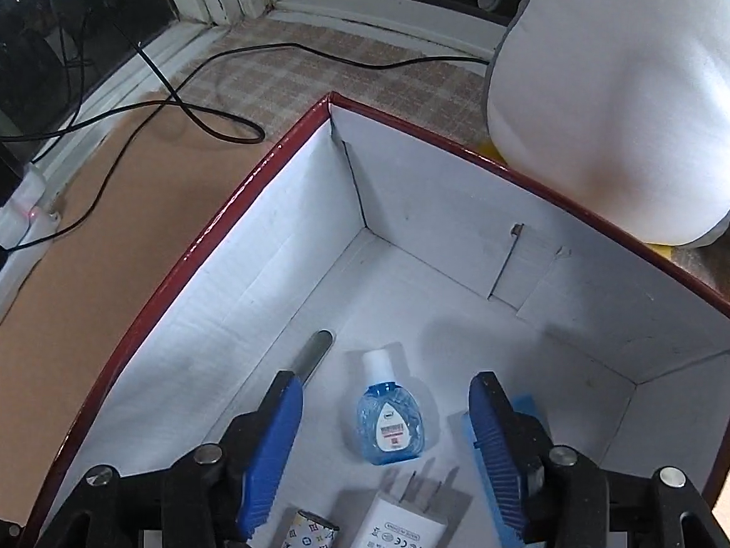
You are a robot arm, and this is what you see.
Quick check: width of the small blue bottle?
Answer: 2.8 centimeters
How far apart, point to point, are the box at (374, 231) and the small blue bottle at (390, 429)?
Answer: 11.2 centimeters
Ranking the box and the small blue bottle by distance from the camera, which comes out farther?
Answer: the box
